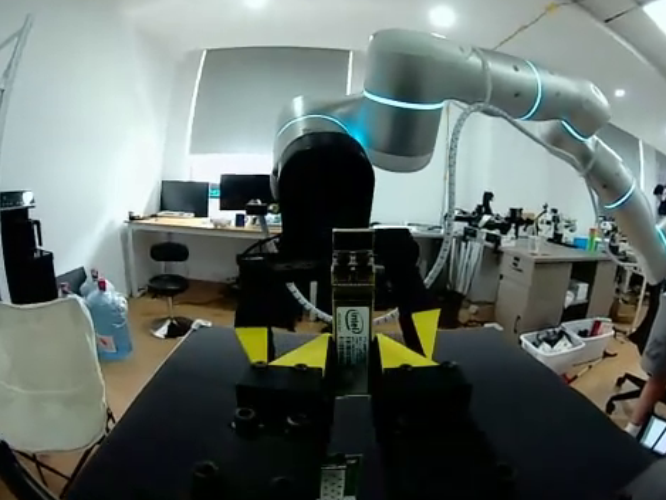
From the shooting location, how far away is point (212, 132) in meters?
2.809

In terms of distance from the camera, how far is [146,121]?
2.333 meters

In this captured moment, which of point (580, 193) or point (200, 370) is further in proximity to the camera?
point (580, 193)

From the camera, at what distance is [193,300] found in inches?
100.52

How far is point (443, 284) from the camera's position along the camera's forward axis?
272.5 centimetres

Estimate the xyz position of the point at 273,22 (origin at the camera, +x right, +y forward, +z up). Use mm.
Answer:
(-576, 2063, 2012)

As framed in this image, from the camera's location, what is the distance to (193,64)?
2632mm

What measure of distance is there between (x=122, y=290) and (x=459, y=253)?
3.135 m

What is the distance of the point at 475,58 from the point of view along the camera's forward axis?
26.7 centimetres

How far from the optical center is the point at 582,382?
1.247m

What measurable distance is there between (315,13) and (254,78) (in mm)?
1042

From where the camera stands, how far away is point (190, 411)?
332 mm

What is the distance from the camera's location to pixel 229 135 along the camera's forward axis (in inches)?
110.88

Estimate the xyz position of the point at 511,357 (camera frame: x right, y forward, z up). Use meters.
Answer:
(0.347, 0.487, -0.221)

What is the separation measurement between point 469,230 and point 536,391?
6.978ft

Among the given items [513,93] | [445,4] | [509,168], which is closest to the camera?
[513,93]

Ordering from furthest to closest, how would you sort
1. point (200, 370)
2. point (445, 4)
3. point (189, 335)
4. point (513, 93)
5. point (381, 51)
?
point (445, 4) > point (189, 335) > point (200, 370) > point (513, 93) > point (381, 51)

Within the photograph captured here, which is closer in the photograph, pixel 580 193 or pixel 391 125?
pixel 391 125

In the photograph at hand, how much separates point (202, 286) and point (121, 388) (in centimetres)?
178.5

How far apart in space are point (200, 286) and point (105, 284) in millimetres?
1467

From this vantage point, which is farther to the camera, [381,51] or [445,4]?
[445,4]

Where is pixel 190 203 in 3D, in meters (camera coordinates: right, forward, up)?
(-1.485, 2.840, 0.452)

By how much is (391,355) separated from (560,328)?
7.178 ft
